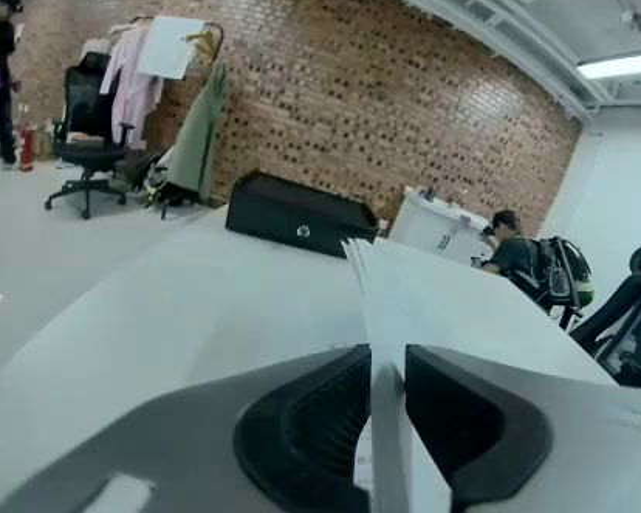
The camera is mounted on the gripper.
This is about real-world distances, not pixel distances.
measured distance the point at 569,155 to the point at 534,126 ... 0.67 m
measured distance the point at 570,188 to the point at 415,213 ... 2.04 m
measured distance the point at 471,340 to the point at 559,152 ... 3.03 m
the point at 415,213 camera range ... 1.68 m
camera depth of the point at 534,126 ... 1.52 m
